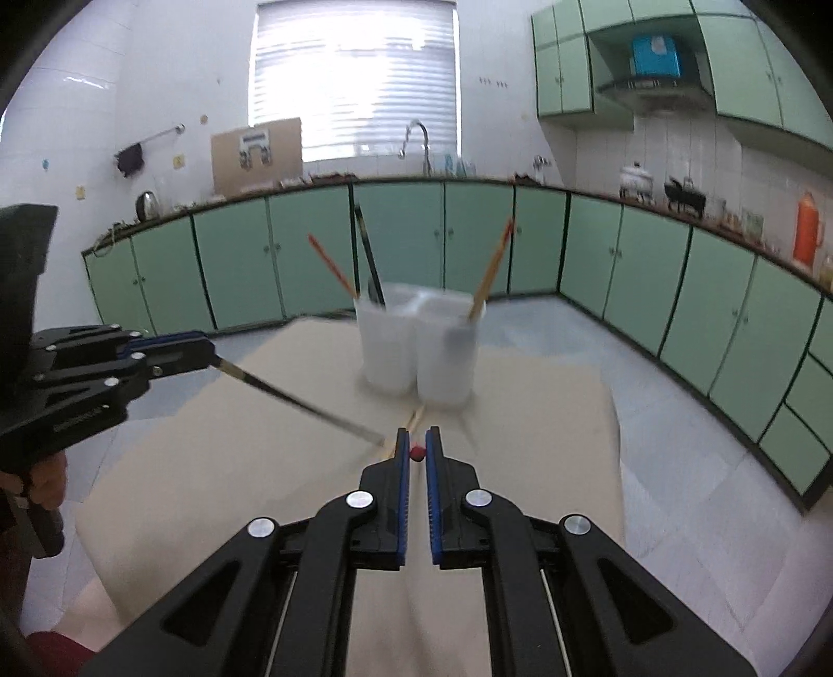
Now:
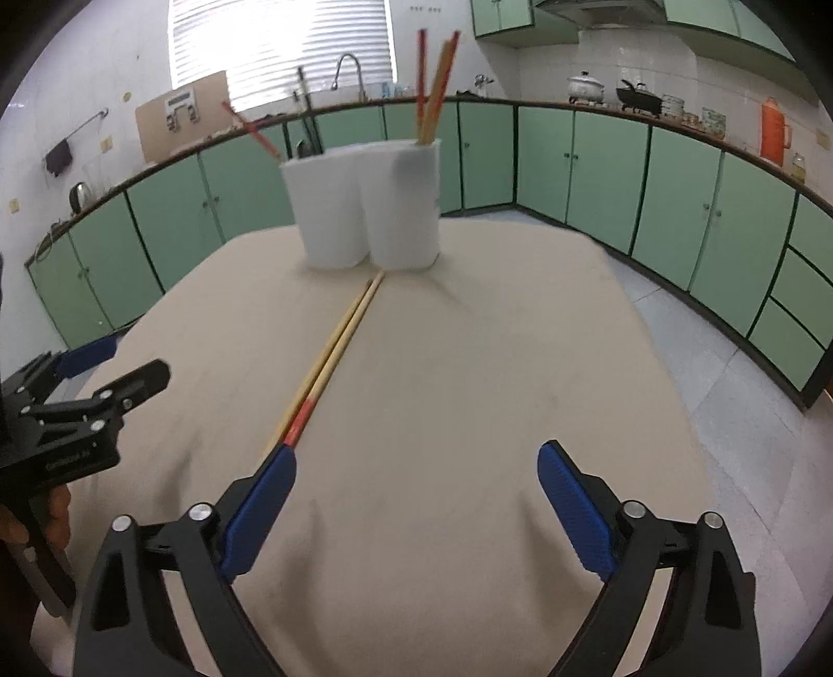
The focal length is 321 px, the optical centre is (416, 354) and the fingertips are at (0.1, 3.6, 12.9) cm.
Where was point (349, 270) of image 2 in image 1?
[399, 396]
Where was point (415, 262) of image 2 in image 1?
[451, 403]
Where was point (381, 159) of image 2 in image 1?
[435, 328]
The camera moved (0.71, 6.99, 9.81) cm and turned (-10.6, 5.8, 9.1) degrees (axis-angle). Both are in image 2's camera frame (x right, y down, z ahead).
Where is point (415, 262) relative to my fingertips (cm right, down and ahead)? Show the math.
Same point in image 1: (451, 403)
Lens distortion: small
With the camera's turn undone = (451, 403) rotated by (10.6, -5.8, -9.1) degrees = (421, 340)
Disparity in y = 340 − 262 = 78 px
Pixels from centre = 340 − 354 = -14 px
Depth = (focal length × move down − pixels from centre × move ahead) / disparity = (321 × 6.99 − (-14) × 9.81) / 78 = (2243.79 − (-137.34)) / 78 = 2381.13 / 78 = 30.5 cm
Right of the camera ≈ -0.1 cm
Down from the camera ≈ -8.9 cm
From the fingertips = (right, down, depth) − fingertips = (-0.1, -8.9, 30.5) − (0.1, 3.6, 12.9) = (-0.2, -12.5, 17.6) cm
If I closed now, would that point be between the fingertips? no
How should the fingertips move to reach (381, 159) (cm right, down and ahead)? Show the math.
Same point in image 1: (435, 328)
Lens distortion: too large to triangulate
Estimated depth ≈ 22.6 cm
Right of the camera ≈ -2.8 cm
Down from the camera ≈ -15.9 cm
From the fingertips = (right, down, depth) − fingertips = (-2.8, -15.9, 22.6) − (0.1, 3.6, 12.9) = (-2.9, -19.5, 9.7) cm
If I closed now, would that point be between the fingertips? no
